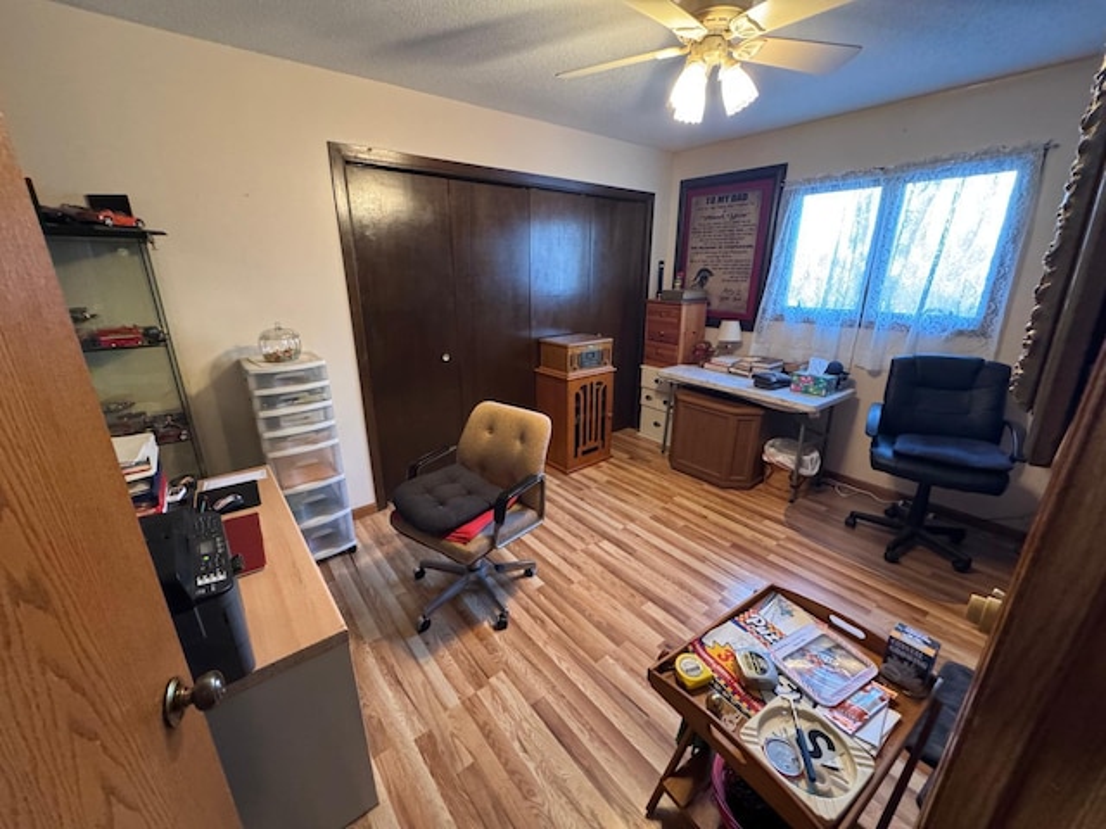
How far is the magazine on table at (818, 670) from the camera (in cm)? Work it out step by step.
Opposite edges: (791, 633), (855, 692)
Actual size: about 23.8 cm
Size in the image = sqrt((855 - 791)^2 + (692 - 633)^2) = 87 px
Focal length: about 430 px
Distance = focal length * actual size / size in the image = 430 * 23.8 / 87 = 117.6 cm
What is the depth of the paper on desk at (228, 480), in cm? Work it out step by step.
Opposite edges: (198, 487), (268, 472)
Actual size: about 29.8 cm
Size in the image = sqrt((268 - 198)^2 + (487 - 472)^2) = 72 px
Distance = focal length * actual size / size in the image = 430 * 29.8 / 72 = 178.0 cm
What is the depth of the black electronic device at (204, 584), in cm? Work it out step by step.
Opposite edges: (176, 508), (235, 682)
Actual size: about 38.1 cm
Size in the image = sqrt((235 - 176)^2 + (682 - 508)^2) = 184 px
Distance = focal length * actual size / size in the image = 430 * 38.1 / 184 = 89.0 cm
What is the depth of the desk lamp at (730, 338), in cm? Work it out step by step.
Opposite edges: (729, 319), (729, 353)
Actual size: about 27.1 cm
Size in the image = 353 - 319 = 34 px
Distance = focal length * actual size / size in the image = 430 * 27.1 / 34 = 342.7 cm
